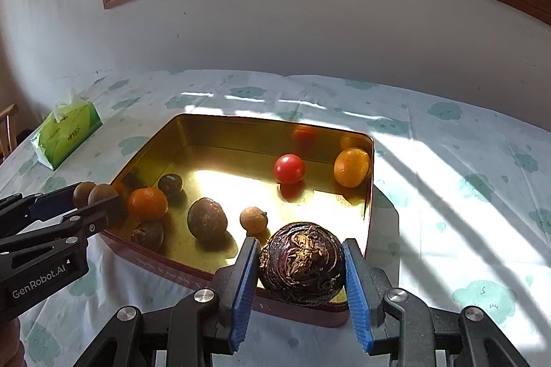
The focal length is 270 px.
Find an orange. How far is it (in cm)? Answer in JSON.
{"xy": [350, 169], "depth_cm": 25.4}
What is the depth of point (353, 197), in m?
0.262
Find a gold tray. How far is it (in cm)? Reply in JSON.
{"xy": [223, 158], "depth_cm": 30.8}
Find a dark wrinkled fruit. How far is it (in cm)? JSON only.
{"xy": [302, 259], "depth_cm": 10.0}
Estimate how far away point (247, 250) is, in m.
0.106
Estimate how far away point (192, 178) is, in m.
0.285
